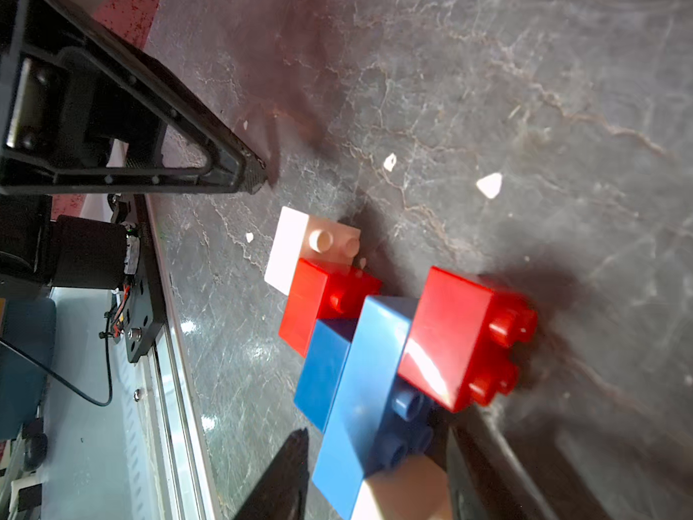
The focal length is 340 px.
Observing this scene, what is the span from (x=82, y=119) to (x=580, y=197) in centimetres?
17.8

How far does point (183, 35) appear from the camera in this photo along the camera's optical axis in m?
0.368

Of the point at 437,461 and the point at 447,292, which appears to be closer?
the point at 447,292

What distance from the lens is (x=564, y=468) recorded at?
0.091 metres

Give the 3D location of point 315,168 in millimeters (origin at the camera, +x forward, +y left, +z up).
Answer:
(187, 16, 47)

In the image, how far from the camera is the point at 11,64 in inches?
4.58

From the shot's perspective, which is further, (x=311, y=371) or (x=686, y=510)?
(x=311, y=371)

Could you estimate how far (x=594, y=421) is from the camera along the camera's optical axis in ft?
0.288

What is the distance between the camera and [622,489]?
0.082 m

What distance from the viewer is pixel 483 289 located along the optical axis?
0.083 meters

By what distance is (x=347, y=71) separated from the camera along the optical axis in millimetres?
178

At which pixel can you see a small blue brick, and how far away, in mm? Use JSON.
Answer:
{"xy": [326, 367], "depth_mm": 119}

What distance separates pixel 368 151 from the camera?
0.160 m

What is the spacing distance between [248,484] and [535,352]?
17.5cm

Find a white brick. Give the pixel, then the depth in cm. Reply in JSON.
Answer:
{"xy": [294, 242], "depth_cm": 14.0}

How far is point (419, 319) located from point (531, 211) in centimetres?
5.1

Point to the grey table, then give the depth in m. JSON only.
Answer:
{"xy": [627, 227], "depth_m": 0.087}

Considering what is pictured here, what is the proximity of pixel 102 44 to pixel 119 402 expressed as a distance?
13.56 inches

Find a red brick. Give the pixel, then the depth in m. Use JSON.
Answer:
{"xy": [314, 299], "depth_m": 0.128}

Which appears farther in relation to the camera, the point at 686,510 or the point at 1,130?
the point at 1,130

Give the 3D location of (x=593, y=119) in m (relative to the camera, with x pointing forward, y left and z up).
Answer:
(0.096, -0.074, 0.039)
